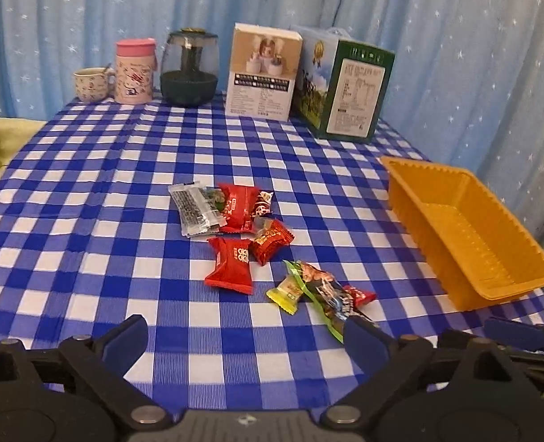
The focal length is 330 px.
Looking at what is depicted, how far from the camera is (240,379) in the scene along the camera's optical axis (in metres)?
0.244

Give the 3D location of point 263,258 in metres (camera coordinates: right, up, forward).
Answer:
(-0.009, -0.040, 0.353)

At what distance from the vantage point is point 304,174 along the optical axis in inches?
20.43

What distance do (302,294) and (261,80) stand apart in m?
0.472

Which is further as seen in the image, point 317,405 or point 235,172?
point 235,172

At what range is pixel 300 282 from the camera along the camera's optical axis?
31.9cm

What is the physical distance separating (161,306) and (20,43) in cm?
121.7

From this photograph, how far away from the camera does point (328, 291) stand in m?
0.305

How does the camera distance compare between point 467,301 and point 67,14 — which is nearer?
point 467,301

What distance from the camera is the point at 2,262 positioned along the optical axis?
0.269 metres

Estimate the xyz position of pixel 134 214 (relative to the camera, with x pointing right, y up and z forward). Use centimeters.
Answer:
(-16.3, 0.9, 37.4)

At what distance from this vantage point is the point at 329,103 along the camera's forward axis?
600 millimetres

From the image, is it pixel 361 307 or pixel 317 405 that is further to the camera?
pixel 361 307

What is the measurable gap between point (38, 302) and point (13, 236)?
0.113m

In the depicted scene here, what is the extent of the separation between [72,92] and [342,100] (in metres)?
0.915

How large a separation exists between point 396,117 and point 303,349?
89.1cm

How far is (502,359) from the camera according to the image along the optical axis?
0.070 m

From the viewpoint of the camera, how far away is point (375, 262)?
391mm

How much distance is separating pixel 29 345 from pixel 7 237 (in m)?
0.158

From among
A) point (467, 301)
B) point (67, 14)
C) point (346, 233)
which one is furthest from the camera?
point (67, 14)

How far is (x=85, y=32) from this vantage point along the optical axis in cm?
81.6

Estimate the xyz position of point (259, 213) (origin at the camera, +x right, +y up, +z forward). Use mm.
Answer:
(-15, 9, 404)

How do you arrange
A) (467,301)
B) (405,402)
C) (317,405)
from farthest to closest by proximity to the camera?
(467,301) → (317,405) → (405,402)
